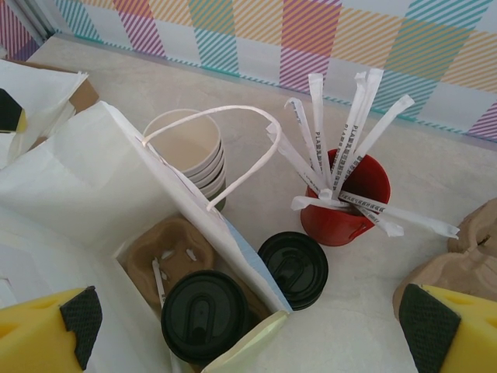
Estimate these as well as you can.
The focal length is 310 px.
**Which half of the photo would a careless crop have to discard to lose the brown cardboard carrier, right or left?**
left

**Does the brown cardboard carrier come after or before the image centre in a left-to-right scan?**
before

**Sorting the takeout coffee and the brown cardboard carrier by pixel row counted from the top, largest first, which ends up first in the list: the takeout coffee or the brown cardboard carrier?**
the takeout coffee

